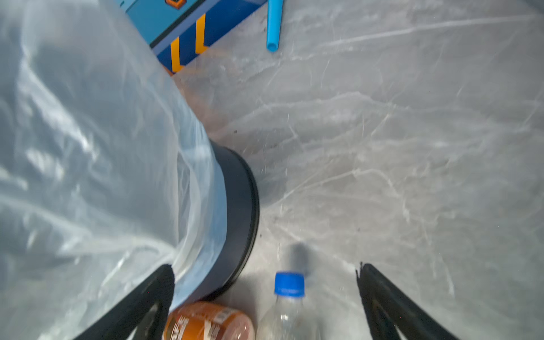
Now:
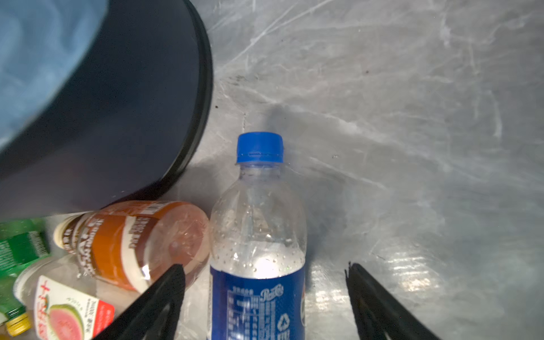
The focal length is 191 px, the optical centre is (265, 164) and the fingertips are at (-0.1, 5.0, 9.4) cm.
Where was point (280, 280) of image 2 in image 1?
out of view
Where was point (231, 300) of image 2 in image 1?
out of view
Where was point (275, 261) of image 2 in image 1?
out of view
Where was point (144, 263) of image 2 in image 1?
out of view
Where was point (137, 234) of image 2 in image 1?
[213, 337]
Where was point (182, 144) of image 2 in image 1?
[238, 263]
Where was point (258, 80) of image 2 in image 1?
[288, 222]
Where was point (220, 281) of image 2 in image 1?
out of view
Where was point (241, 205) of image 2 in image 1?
[277, 326]
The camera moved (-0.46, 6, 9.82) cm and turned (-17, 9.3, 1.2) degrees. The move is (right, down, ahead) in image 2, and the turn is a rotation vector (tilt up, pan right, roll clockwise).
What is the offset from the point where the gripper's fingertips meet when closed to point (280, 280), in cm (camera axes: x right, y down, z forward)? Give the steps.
Same point in image 1: out of view, so can't triangulate
Depth ~ 9.5 cm
Right of the camera ~ 0.7 cm
Down from the camera ~ 5.4 cm
Offset = (right, down, depth) - fingertips = (0.7, 5.4, 9.5) - (-0.1, 5.0, 9.4) = (0.8, 0.4, 0.1) cm
Between the fingers? yes
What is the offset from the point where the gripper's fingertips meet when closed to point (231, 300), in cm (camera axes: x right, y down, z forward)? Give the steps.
Same point in image 1: out of view, so can't triangulate
Depth ~ 9.3 cm
Right of the camera ~ -1.7 cm
Down from the camera ~ 6.2 cm
Offset = (right, down, depth) - fingertips = (-1.7, 6.2, 9.3) - (-0.1, 5.0, 9.4) = (-1.6, 1.2, -0.1) cm
Between the fingers? maybe
